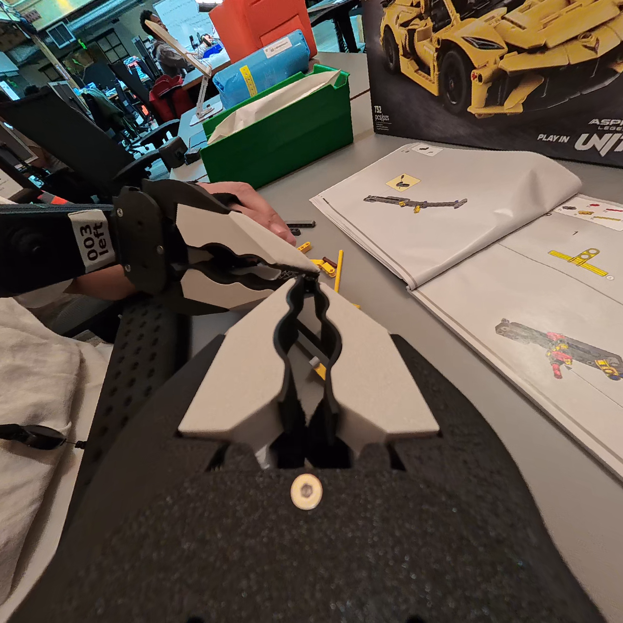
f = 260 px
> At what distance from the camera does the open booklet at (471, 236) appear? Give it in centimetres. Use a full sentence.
Measured from the camera, the open booklet at (471, 236) is 25.2 centimetres away.
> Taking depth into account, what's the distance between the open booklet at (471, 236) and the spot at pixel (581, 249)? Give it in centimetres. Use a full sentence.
The actual distance between the open booklet at (471, 236) and the spot at pixel (581, 249) is close to 8.1 centimetres.
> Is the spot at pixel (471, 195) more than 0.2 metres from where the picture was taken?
Yes
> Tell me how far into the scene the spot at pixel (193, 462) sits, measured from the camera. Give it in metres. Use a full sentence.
The range from the camera to the spot at pixel (193, 462) is 0.058 metres.
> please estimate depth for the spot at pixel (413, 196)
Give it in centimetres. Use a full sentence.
The spot at pixel (413, 196) is at a depth of 33.8 centimetres.
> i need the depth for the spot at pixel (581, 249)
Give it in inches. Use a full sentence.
In this image, the depth of the spot at pixel (581, 249) is roughly 8.6 inches.
